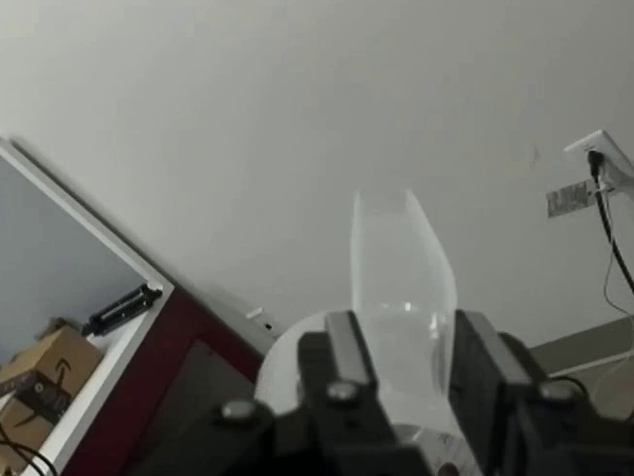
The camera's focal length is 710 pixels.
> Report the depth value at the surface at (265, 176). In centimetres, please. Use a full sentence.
From the viewpoint of this photo, the surface at (265, 176) is 144.9 cm away.
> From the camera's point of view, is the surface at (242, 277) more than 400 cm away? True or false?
False.
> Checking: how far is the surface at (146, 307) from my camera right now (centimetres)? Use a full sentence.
From where the picture was taken, the surface at (146, 307) is about 167.8 cm away.
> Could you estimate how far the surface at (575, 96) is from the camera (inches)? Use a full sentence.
The surface at (575, 96) appears at a camera distance of 47.0 in.
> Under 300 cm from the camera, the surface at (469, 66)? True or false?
True.
